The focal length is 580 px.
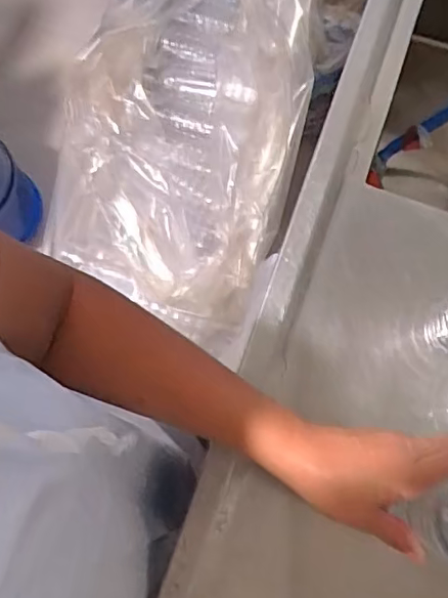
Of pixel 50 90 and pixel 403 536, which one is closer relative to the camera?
pixel 403 536

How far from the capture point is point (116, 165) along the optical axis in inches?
31.37

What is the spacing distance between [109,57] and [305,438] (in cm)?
64.1

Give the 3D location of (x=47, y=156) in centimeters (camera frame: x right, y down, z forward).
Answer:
(-49.4, -40.2, 165.0)

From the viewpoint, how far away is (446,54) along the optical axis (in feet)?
3.381

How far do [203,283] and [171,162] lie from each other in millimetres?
311

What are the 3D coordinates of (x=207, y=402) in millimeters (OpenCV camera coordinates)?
(-11, 73, 418)

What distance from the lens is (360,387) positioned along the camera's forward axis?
55.7cm

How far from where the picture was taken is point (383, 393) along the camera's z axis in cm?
55.5

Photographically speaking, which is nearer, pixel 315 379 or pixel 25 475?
pixel 25 475

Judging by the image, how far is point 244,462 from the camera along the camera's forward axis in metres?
0.546

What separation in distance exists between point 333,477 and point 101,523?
15.8cm

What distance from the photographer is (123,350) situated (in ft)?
1.367

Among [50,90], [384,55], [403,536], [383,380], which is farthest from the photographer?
[50,90]

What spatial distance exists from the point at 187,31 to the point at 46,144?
2.660 feet

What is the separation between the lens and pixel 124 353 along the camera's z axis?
0.418 m

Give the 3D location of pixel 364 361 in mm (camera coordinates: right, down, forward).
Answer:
(135, 60, 555)

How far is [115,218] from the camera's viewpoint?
0.725m

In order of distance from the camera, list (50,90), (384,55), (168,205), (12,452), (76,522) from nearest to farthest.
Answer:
(12,452) < (76,522) < (384,55) < (168,205) < (50,90)

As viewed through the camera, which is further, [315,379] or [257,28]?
[257,28]

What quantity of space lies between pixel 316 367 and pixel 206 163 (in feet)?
1.504

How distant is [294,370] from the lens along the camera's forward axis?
562 mm

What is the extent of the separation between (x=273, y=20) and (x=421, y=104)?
43.9 centimetres
